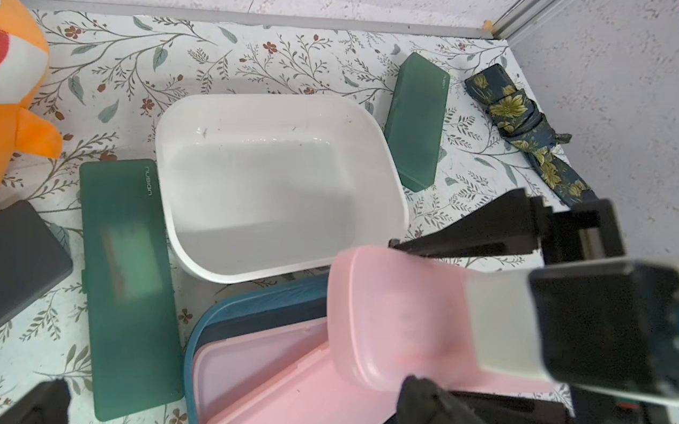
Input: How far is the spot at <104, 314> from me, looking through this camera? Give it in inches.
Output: 9.7 in
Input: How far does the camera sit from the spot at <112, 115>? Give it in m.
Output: 0.312 m
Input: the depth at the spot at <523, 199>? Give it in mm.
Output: 210 mm
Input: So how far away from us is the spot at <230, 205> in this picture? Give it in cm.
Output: 34.9 cm
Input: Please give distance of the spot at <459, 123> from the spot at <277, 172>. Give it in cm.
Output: 31.3 cm
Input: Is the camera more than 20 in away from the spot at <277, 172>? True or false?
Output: false
